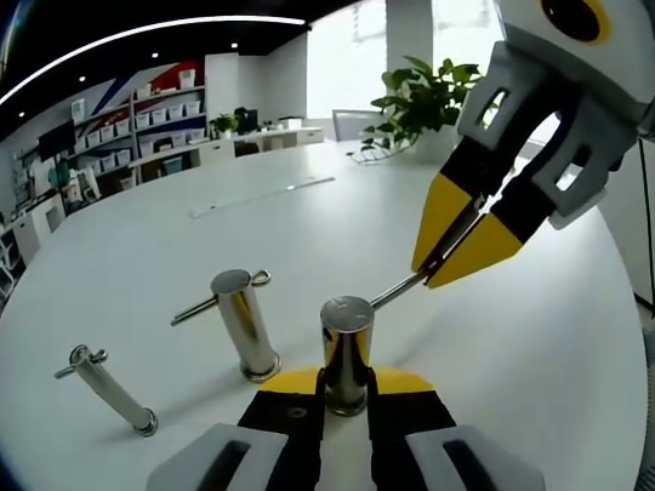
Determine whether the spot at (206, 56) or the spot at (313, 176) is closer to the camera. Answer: the spot at (313, 176)
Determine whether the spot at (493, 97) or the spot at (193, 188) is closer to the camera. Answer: the spot at (493, 97)
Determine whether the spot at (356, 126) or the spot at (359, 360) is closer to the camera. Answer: the spot at (359, 360)
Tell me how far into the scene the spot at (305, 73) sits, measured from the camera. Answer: 384.5cm
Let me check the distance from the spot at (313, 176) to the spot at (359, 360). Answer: 51.3cm
